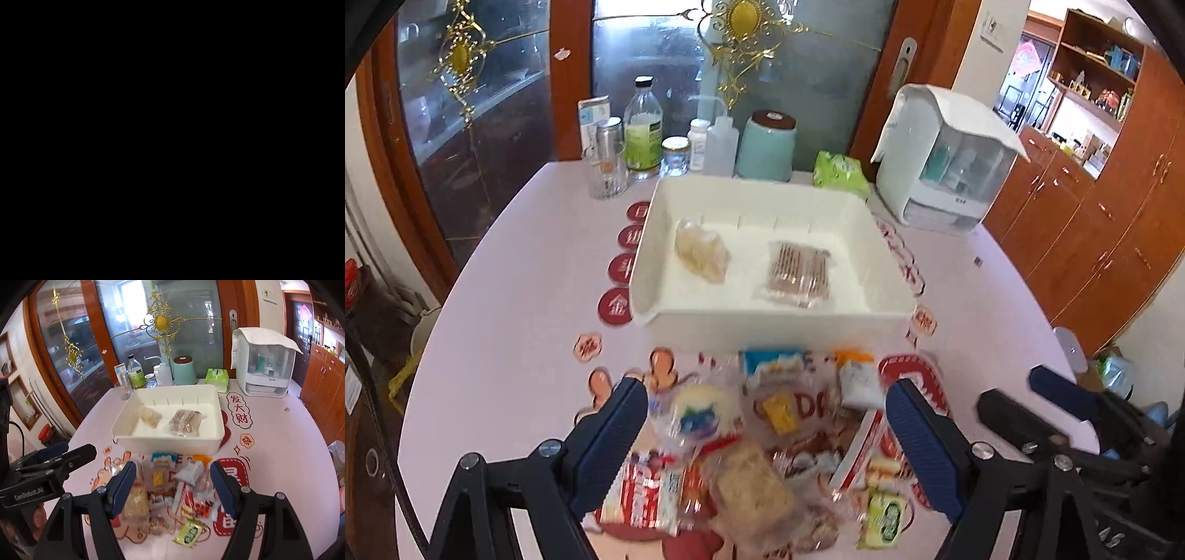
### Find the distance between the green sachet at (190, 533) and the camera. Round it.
21 cm, roughly.

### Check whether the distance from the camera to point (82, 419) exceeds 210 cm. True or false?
false

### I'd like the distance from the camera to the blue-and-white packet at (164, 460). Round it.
The blue-and-white packet at (164, 460) sits about 34 cm away.

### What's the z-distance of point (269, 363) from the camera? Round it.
About 38 cm.

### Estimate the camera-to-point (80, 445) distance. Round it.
The depth is 47 cm.

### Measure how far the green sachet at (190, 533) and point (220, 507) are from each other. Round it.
Looks like 9 cm.

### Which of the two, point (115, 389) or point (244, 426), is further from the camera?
Point (115, 389).

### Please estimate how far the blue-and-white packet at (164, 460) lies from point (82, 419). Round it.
My estimate is 124 cm.

